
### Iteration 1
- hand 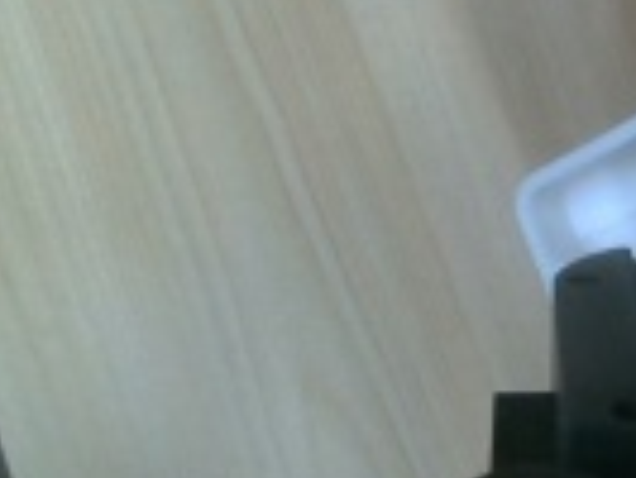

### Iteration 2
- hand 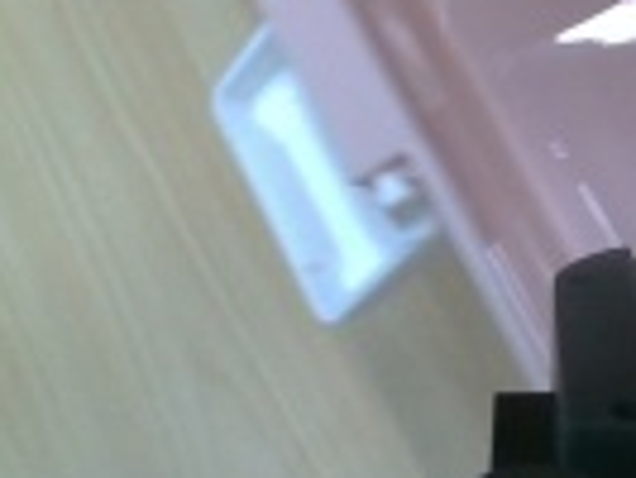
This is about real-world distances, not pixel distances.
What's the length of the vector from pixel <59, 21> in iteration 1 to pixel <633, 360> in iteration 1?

Approx. 19.3 centimeters

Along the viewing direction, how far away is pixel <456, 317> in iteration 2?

Approx. 26.1 centimeters

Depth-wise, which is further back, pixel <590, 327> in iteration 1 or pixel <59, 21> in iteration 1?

Pixel <59, 21> in iteration 1

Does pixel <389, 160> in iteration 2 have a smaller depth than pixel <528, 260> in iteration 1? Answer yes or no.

Yes

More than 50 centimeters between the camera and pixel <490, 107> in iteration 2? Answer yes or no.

No

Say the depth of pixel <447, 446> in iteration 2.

Approx. 25.5 centimeters

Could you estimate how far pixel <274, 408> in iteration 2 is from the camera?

Approx. 27.4 centimeters

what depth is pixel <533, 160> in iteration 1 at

Approx. 21.1 centimeters

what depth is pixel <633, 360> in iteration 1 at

Approx. 8.7 centimeters

